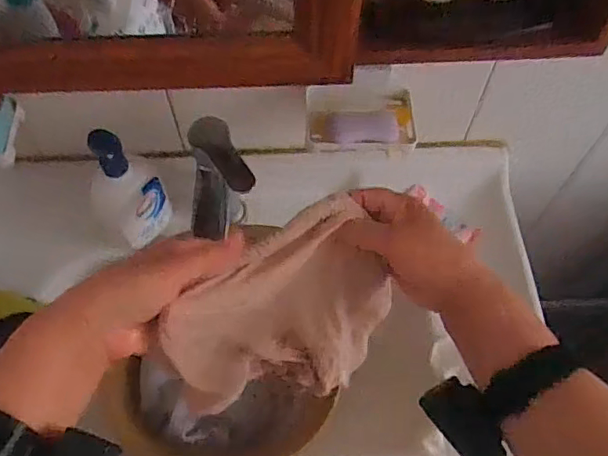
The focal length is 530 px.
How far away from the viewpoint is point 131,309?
0.359 metres

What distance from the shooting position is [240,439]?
689 mm

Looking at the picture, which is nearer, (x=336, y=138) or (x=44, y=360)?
(x=44, y=360)

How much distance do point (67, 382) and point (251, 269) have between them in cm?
14.7

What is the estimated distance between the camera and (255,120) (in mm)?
640

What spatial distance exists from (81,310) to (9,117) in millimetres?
374

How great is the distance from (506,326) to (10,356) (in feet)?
1.092

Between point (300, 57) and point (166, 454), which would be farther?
point (166, 454)

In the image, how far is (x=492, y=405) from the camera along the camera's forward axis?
1.229ft

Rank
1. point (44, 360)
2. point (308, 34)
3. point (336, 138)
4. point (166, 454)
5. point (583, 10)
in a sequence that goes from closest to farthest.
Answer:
point (44, 360) < point (308, 34) < point (583, 10) < point (336, 138) < point (166, 454)

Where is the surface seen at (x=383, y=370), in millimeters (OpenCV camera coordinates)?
(94, 170, 626)

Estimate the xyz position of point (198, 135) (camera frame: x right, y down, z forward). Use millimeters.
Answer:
(-119, -104, 596)

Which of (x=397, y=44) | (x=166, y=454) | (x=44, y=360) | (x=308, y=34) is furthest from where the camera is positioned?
(x=166, y=454)

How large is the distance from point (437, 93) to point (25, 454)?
1.916 feet

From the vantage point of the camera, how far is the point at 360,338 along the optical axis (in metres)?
0.539

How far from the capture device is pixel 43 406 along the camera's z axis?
0.329 metres

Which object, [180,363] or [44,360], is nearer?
[44,360]

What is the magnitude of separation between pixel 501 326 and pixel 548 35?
11.33 inches

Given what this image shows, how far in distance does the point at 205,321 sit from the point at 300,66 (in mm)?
219

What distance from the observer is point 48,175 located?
746 millimetres

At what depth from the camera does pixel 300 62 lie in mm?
430

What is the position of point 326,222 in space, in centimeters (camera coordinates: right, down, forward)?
(1.8, -0.4, 42.9)

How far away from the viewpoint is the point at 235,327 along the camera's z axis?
434 millimetres
